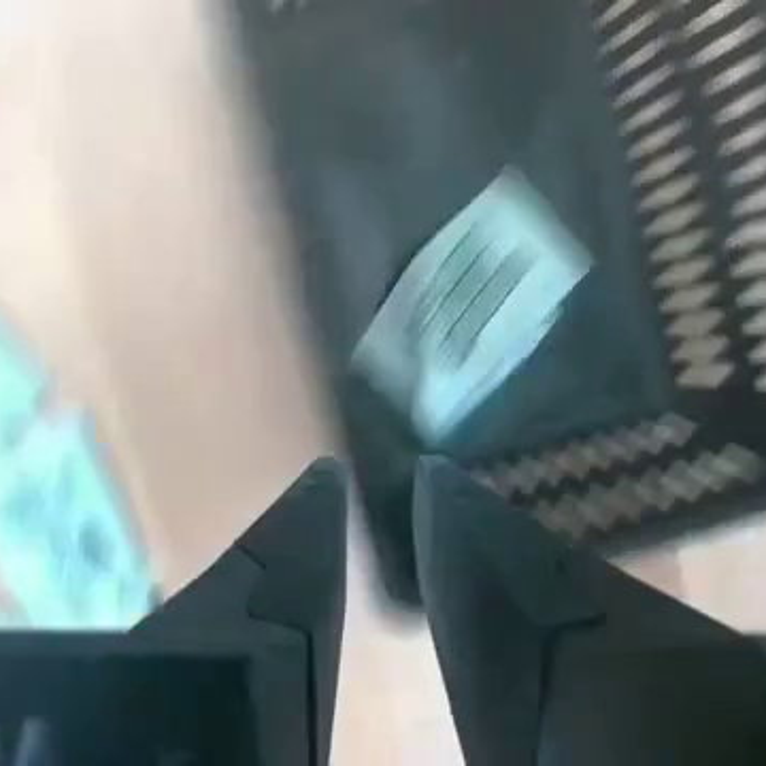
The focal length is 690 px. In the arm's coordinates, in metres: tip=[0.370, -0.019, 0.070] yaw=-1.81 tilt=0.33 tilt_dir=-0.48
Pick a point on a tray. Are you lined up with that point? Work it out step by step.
Tray: pixel (726, 320)
Where the gripper would land: (313, 442)
Offset right in the image ≈ 0.100 m
Offset up in the image ≈ 0.033 m
Image right, in the arm's axes = (cos(yaw), sin(yaw)) = (cos(-1.81), sin(-1.81)) = (-0.237, -0.972)
Image up, in the arm's axes = (-sin(yaw), cos(yaw)) = (0.972, -0.237)
Move = offset right · image right + offset up · image up = 0.100 · (-0.237, -0.972) + 0.033 · (0.972, -0.237) = (0.008, -0.105) m
Goal = tip + move = (0.370, -0.019) + (0.008, -0.105) = (0.378, -0.124) m
Length of the move = √(0.008² + (-0.105)²) = 0.105 m
Lined up (within 0.02 m)? 0.105 ≥ 0.02, so no
